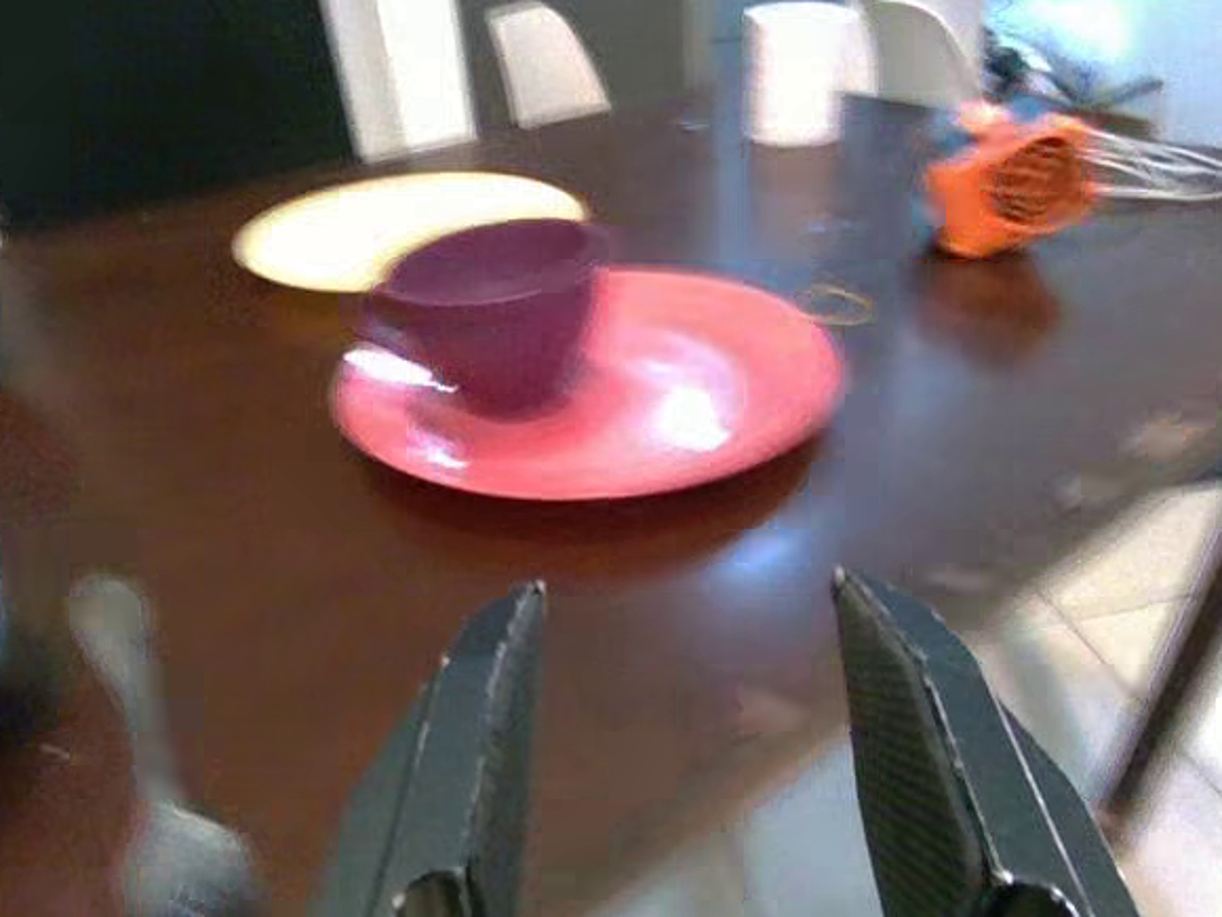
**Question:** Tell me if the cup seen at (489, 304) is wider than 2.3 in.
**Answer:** Yes.

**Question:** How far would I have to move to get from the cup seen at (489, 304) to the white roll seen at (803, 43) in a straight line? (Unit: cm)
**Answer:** 50 cm.

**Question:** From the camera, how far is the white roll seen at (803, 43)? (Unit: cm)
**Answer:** 68 cm.

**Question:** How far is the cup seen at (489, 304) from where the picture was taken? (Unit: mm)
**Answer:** 319 mm.

